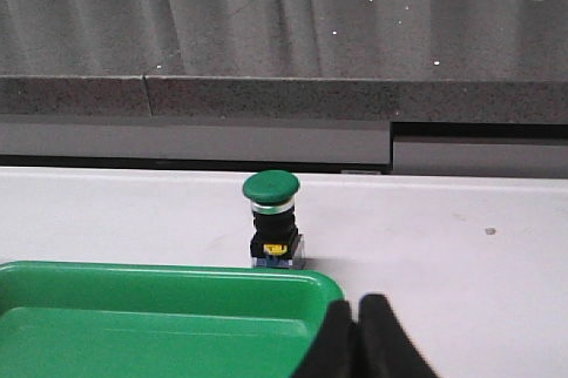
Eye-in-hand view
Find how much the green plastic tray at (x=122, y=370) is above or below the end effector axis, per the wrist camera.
Move 6.0 inches down.
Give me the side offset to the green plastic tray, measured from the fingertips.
That's 5.5 inches to the left.
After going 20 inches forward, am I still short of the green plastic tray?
no
